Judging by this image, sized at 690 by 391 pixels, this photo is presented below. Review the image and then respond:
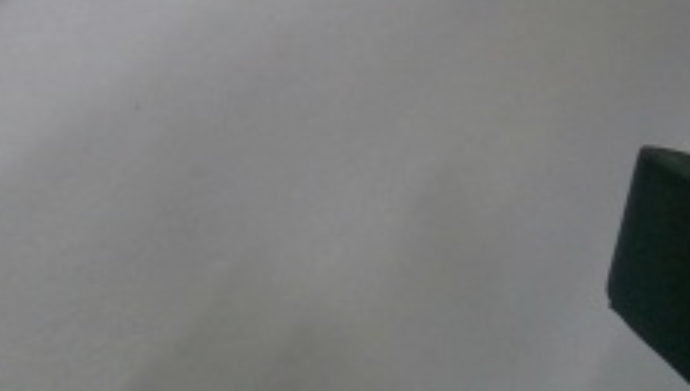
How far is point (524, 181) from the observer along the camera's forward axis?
15.9cm

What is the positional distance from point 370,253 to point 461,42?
6.3 cm

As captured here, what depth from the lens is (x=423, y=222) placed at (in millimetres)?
153

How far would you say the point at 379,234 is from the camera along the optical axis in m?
0.151

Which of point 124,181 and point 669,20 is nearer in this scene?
point 124,181

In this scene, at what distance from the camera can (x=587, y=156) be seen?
6.41 inches

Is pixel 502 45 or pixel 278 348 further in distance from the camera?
pixel 502 45

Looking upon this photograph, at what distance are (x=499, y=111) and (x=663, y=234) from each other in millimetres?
86

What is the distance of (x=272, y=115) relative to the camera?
165mm

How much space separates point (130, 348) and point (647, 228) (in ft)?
0.317

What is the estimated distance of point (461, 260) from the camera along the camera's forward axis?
0.149 m

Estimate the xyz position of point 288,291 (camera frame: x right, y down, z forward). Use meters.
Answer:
(-0.012, 0.020, 0.143)

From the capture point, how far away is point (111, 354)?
13.5 cm

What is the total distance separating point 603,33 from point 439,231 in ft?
0.235

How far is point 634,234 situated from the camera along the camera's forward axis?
0.300 feet

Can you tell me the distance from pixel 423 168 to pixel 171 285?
0.062 m

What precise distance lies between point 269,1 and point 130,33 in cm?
3.8

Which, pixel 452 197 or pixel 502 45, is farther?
pixel 502 45

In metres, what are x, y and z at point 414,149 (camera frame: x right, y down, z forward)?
(0.015, -0.011, 0.162)

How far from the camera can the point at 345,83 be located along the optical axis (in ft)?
0.558

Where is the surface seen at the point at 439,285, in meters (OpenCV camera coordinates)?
(0.019, 0.019, 0.146)
